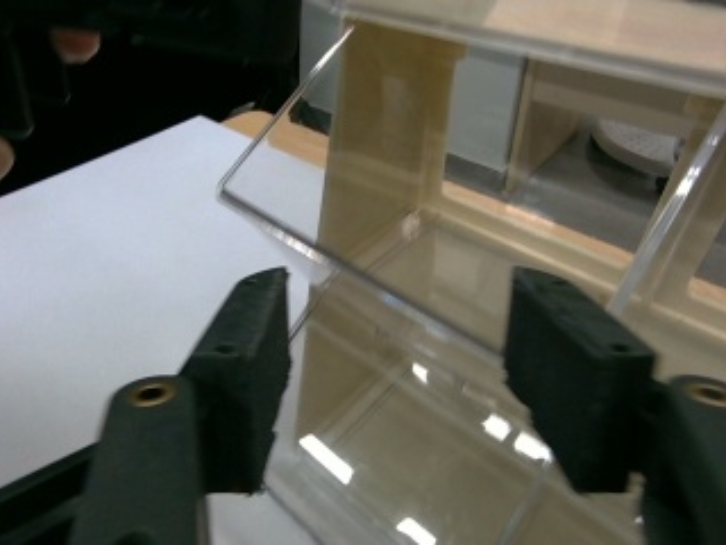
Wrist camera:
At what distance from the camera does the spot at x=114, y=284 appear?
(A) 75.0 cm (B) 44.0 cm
B
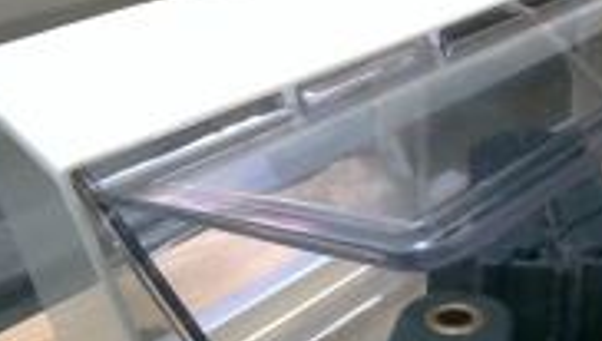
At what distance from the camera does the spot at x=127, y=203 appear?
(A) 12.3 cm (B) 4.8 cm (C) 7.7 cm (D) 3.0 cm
A
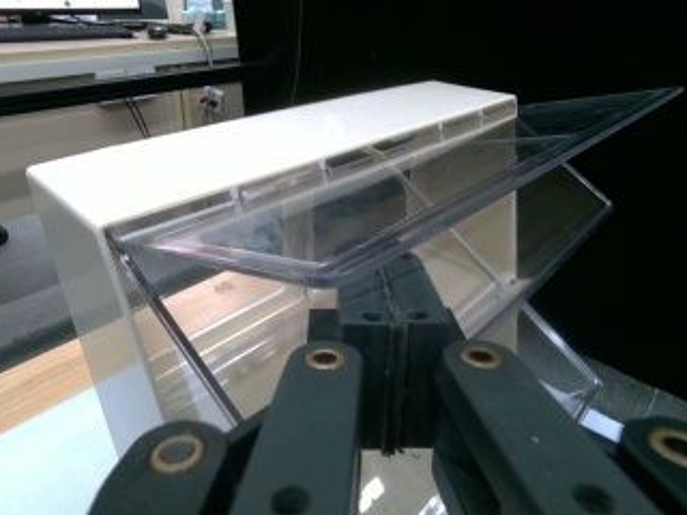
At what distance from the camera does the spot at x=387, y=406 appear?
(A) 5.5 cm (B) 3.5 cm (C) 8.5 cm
C
